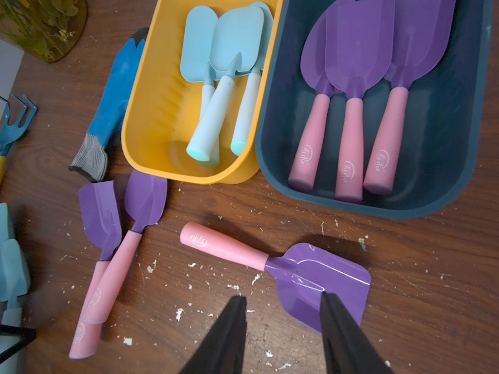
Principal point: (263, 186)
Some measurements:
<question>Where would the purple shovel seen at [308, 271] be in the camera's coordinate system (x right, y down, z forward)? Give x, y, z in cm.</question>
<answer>[3.3, 7.9, 21.2]</answer>
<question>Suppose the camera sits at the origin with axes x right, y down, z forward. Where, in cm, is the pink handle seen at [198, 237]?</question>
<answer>[-8.6, 5.1, 23.5]</answer>
